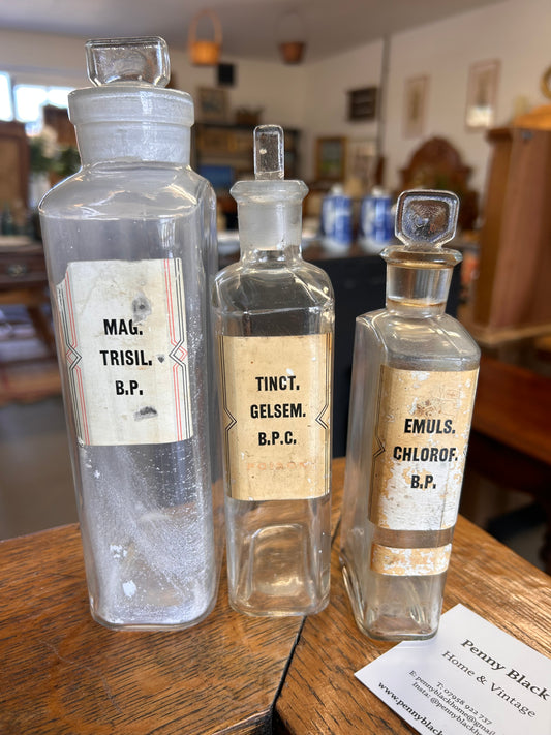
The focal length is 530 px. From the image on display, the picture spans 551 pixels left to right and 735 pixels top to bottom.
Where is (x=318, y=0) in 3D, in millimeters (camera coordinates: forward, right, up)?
(3418, 281, 2377)

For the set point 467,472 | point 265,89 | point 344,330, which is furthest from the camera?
point 265,89

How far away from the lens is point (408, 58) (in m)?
4.11

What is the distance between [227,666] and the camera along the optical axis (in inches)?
13.1

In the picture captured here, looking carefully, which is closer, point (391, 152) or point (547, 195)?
point (547, 195)

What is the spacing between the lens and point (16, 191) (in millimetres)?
2604

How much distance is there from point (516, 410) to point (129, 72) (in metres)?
0.95

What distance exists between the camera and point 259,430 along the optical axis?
0.34m

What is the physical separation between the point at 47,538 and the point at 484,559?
0.38 m

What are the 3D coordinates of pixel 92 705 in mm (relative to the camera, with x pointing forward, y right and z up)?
(309, -107, -198)

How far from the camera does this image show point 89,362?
315mm

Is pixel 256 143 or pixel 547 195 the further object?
pixel 547 195

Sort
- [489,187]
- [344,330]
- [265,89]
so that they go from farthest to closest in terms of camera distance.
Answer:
[265,89] → [489,187] → [344,330]

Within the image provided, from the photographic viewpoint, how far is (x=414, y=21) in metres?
3.85

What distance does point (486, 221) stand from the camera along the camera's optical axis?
1.52m

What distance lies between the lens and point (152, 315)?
0.31 m

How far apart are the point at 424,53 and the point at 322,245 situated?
3.41 m

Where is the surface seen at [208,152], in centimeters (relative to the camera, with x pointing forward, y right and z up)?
(522, -66, 213)

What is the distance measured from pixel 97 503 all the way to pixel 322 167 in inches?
214

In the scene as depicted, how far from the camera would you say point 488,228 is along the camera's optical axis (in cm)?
150

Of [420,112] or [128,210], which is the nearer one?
[128,210]

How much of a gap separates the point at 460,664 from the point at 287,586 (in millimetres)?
123

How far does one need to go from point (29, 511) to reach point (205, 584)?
4.24ft
